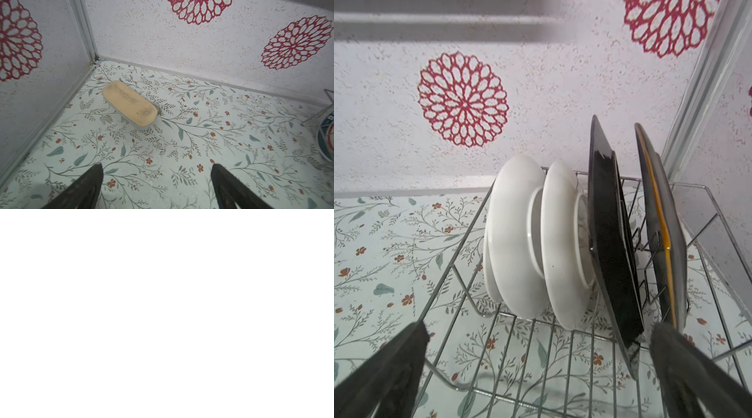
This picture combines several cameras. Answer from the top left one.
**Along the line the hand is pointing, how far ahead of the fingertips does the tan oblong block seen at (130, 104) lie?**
228 millimetres

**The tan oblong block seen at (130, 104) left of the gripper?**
yep

